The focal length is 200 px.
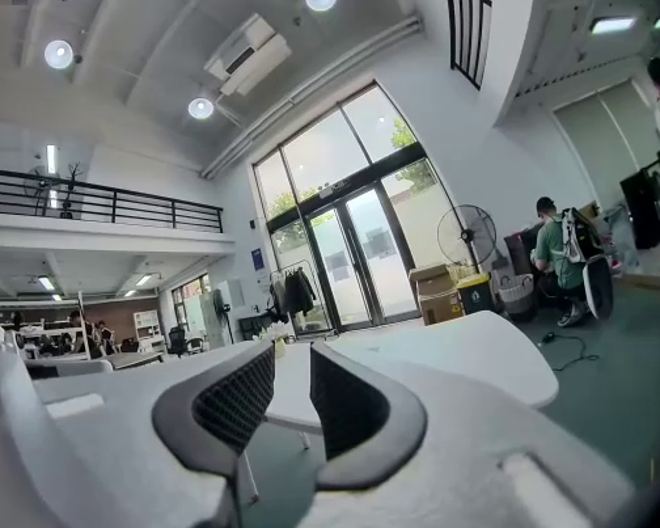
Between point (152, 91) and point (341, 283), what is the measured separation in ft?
18.956

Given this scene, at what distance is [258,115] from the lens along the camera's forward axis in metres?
3.637

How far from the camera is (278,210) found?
426.1 centimetres

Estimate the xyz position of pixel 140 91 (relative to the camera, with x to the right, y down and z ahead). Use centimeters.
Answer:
(-383.5, -366.2, 203.0)

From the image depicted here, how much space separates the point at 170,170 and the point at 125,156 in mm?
1141

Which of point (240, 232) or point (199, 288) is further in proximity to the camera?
point (199, 288)

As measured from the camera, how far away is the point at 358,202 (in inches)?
138.97

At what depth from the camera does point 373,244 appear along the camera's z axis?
346.2 cm

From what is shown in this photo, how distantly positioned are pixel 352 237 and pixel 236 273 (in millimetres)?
2884

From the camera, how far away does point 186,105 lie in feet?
9.686

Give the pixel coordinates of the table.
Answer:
(466, 345)

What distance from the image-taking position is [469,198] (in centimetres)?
254.0

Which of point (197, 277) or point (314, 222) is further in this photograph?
point (197, 277)

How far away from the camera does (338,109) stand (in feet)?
11.515

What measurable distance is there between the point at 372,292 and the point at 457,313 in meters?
1.491

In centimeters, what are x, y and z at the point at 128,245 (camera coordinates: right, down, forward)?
(-332.7, -23.2, 227.3)

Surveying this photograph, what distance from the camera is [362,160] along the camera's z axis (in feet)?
11.250
